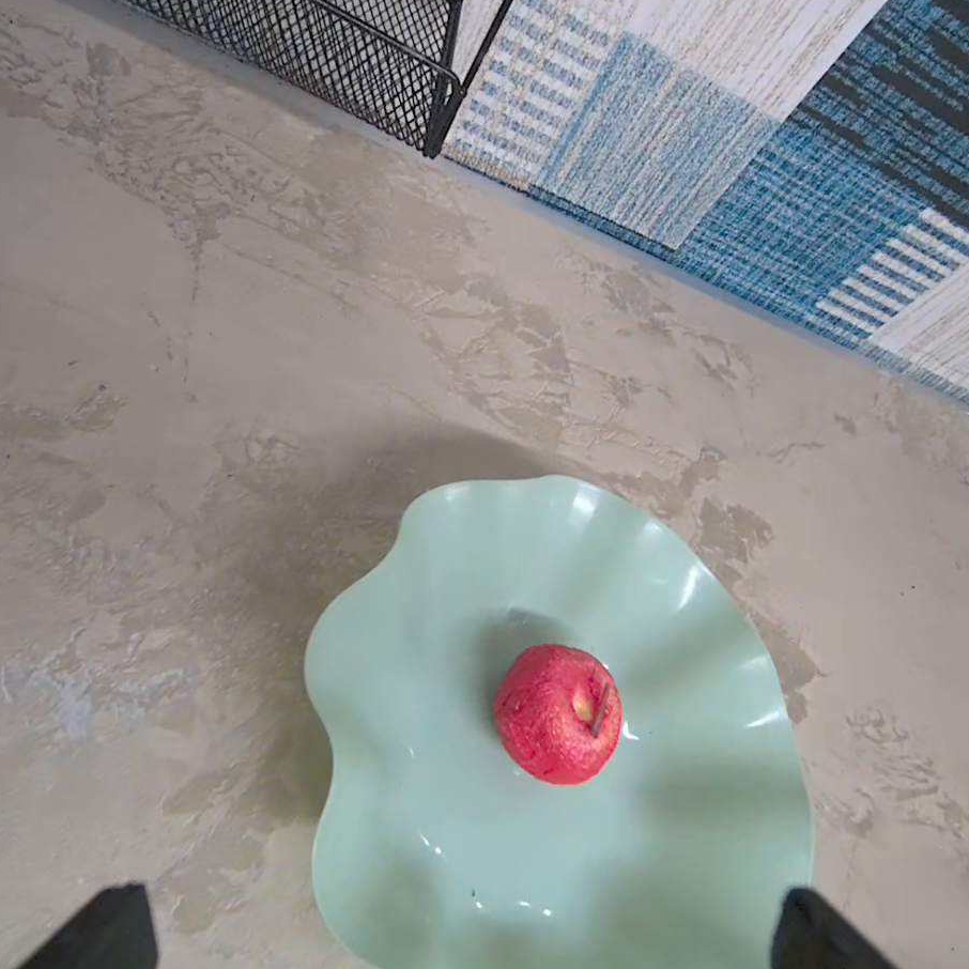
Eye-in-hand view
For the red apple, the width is 5.3 cm.
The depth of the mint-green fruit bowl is 31.2 cm.
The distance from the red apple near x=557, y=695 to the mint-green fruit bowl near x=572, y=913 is 9.3 cm.
